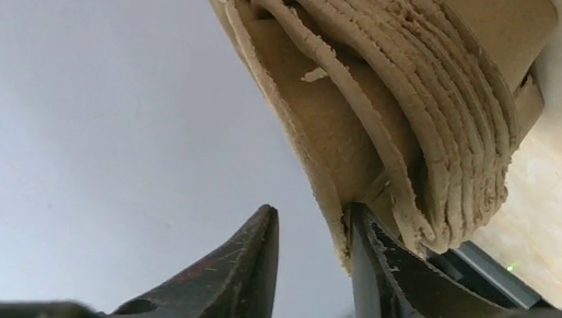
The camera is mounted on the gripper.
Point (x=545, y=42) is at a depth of one hundred fifty millimetres.
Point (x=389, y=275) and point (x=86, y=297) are six hundred twelve millimetres apart.
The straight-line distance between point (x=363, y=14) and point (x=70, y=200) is five hundred twenty-two millimetres.
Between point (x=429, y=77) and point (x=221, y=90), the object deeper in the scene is point (x=221, y=90).
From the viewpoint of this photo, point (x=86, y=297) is six hundred nineteen millimetres away.
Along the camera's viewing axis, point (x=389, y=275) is eighty-six millimetres out.
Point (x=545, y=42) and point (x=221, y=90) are four hundred fifty-eight millimetres apart.
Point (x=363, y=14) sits one hundred thirty-one millimetres from the camera.
